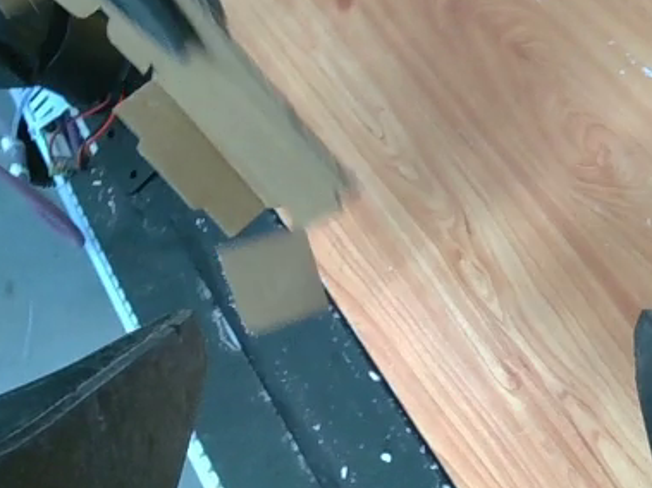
Input: what is distance between the point at (303, 329) and the point at (222, 133)
A: 6.9 in
B: 10.8 in
Output: B
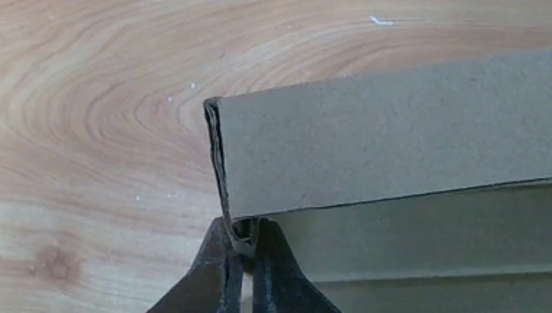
Input: what is distance between the point at (313, 78) and the point at (304, 261)
A: 1.2 in
B: 2.2 in
C: 0.7 in
D: 3.8 in
Output: B
